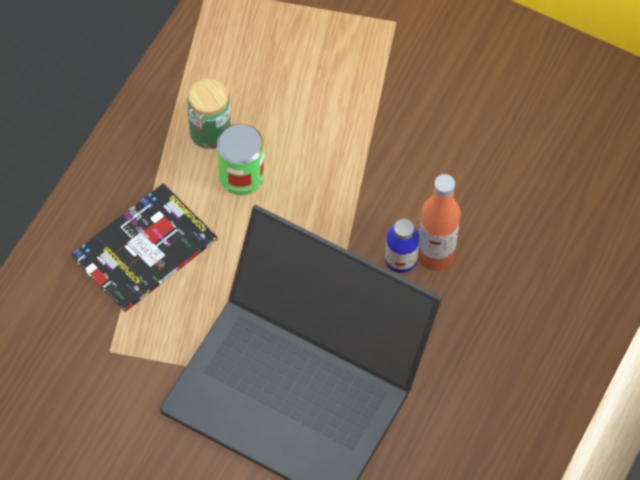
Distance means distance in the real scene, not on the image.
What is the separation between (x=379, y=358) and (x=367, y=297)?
0.110m

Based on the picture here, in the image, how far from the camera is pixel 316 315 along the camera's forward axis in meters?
3.382

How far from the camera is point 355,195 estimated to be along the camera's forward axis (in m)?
3.555

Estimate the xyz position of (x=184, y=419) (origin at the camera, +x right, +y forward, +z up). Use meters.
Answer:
(-0.207, 3.356, -0.274)

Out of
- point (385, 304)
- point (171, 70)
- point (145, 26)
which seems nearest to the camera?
point (385, 304)

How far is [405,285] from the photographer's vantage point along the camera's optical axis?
3274 mm

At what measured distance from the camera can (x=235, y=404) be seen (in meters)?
3.368

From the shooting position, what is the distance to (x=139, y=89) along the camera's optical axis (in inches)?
143.48

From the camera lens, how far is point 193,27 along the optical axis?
3.703 metres

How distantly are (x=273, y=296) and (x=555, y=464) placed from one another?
503 mm

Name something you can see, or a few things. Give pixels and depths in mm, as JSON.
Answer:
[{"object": "jar", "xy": [208, 112], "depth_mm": 3488}, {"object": "laptop", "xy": [305, 355], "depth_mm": 3407}]

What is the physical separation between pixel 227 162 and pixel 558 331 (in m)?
0.584

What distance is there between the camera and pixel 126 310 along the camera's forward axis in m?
3.449

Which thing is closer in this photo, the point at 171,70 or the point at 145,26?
the point at 171,70

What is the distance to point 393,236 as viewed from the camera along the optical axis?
3422 millimetres

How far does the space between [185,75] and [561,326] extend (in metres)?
0.757

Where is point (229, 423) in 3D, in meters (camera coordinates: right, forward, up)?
(-0.138, 3.354, -0.280)

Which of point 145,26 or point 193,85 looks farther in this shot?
point 145,26
